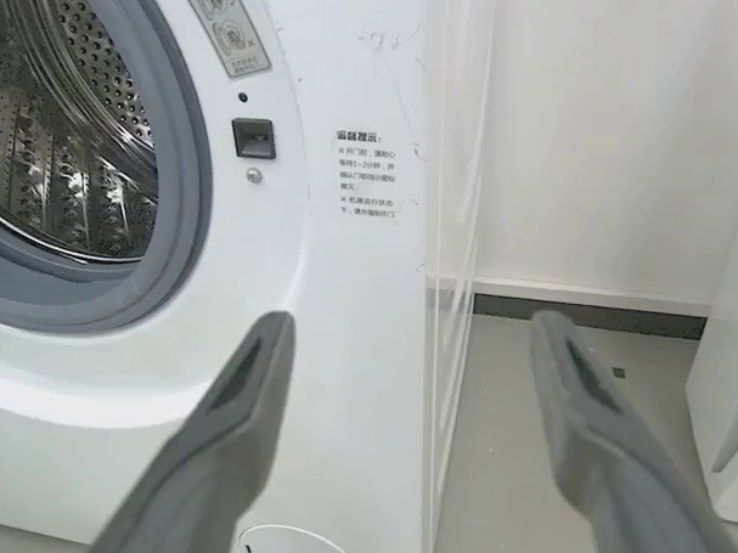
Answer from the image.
I'm trying to tell which is farther from the camera, point x=314, y=61 or point x=505, y=282. Return JSON.
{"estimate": "point x=505, y=282"}
what depth is point x=717, y=179 at
In cm, please. Return JSON.
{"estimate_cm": 76.0}
Between point x=717, y=179 and point x=688, y=456, what's the distance, in cm? Return JSON.
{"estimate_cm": 36.0}
Is point x=688, y=456 further away from the camera than point x=292, y=164? Return JSON.
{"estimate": true}
Tell me how far it is between point x=314, y=61 and point x=292, y=164. In cm, please. Return JSON.
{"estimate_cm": 6.9}
Depth of point x=358, y=55 from the viewer, in cm? Return JSON.
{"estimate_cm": 28.0}
